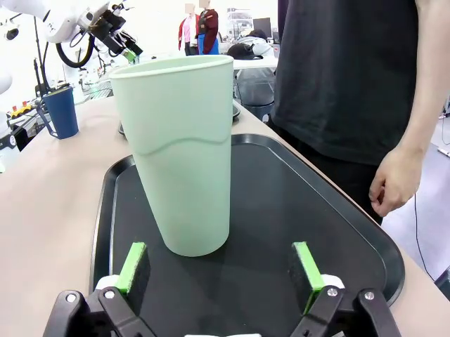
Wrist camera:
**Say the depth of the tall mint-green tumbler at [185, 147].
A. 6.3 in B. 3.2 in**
A. 6.3 in

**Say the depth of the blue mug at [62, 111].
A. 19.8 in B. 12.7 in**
A. 19.8 in

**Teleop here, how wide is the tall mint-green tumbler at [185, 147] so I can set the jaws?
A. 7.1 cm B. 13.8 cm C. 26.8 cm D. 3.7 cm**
A. 7.1 cm

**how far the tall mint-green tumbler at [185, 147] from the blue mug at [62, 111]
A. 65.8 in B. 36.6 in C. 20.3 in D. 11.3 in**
C. 20.3 in

